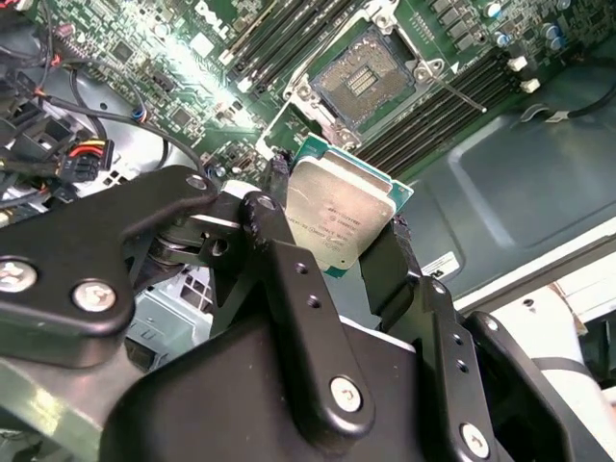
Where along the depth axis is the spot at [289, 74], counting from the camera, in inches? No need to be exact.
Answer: Approximately 11 inches.
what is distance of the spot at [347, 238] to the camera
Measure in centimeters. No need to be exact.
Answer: It's roughly 15 centimeters from the lens.
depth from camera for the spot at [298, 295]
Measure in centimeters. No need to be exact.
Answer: Roughly 8 centimeters.
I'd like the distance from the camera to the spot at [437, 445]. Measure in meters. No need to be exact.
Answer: 0.07 meters, roughly.
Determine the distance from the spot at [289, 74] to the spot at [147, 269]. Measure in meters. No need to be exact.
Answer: approx 0.22 meters
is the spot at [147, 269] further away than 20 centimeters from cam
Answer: No
